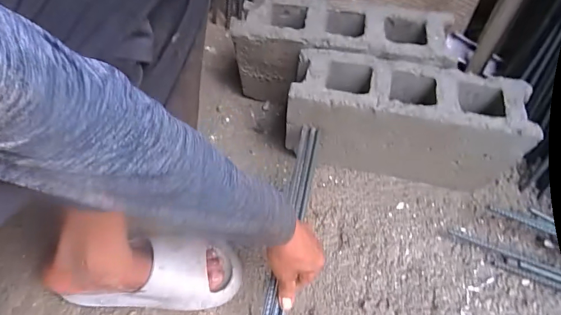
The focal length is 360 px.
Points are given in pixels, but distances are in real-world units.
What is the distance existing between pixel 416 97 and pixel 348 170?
19.1 centimetres

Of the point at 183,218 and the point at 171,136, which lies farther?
the point at 183,218

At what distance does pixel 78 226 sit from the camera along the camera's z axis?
0.478 m

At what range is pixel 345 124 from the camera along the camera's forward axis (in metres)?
0.618

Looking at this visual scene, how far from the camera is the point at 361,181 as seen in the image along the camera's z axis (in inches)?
28.09

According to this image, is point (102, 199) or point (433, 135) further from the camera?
point (433, 135)

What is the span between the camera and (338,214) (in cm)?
68.1

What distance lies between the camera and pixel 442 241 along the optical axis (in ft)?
2.122

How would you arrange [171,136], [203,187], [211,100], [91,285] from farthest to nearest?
[211,100]
[91,285]
[203,187]
[171,136]

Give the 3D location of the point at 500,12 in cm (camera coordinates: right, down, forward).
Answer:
(45.1, -29.8, 73.4)

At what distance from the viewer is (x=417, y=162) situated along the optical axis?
0.661m

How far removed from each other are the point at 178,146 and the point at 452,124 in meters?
0.438

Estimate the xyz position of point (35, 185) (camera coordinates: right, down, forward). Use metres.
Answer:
(-0.186, 0.022, 0.272)

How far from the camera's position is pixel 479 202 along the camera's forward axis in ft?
2.238

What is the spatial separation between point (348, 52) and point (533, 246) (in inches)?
18.80

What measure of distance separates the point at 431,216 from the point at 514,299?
181mm

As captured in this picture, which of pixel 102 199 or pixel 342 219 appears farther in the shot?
pixel 342 219

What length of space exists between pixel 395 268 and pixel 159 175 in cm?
48.2

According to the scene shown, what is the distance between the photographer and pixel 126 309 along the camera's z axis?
57.6cm

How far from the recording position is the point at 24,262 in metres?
0.600

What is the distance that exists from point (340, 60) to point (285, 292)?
392 mm

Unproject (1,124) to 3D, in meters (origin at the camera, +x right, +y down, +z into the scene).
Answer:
(-0.156, -0.019, 0.201)

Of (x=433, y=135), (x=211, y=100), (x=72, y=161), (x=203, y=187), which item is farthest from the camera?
(x=211, y=100)
